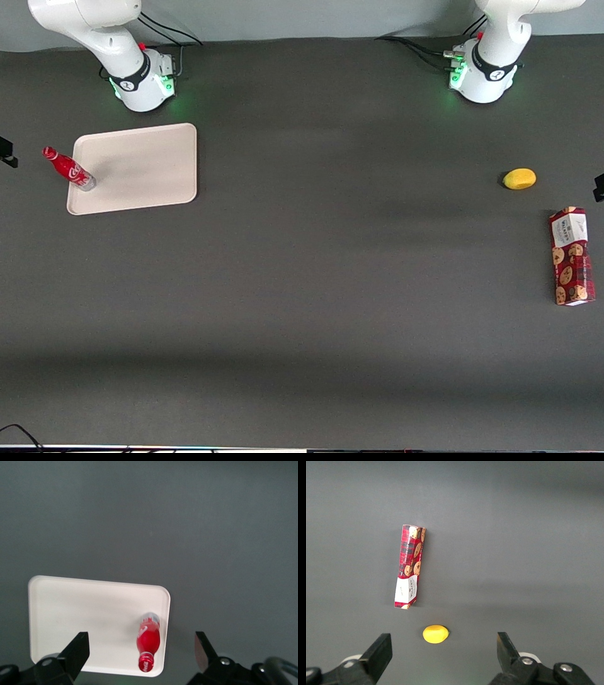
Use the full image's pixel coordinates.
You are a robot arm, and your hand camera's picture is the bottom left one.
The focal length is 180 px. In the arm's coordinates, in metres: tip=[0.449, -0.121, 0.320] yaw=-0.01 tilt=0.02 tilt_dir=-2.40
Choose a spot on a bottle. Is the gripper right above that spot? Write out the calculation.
Bottle: pixel (147, 637)
Where the gripper would land: (149, 576)
Gap right in the picture ≈ -0.004 m
Gap up in the picture ≈ -0.115 m
Picture right, in the arm's axes = (cos(yaw), sin(yaw)) = (cos(-0.01), sin(-0.01)) = (1.000, -0.010)
Picture up, in the arm's axes = (-sin(yaw), cos(yaw)) = (0.010, 1.000)
Move = gap right * picture right + gap up * picture up = -0.004 * (1.000, -0.010) + (-0.115) * (0.010, 1.000) = (-0.005, -0.115) m
Target = tip + move = (0.449, -0.121) + (-0.005, -0.115) = (0.444, -0.236) m
Length of the move = sqrt((-0.005)^2 + (-0.115)^2) = 0.115 m
Lined up (within 0.02 m)? 0.115 >= 0.02, so no
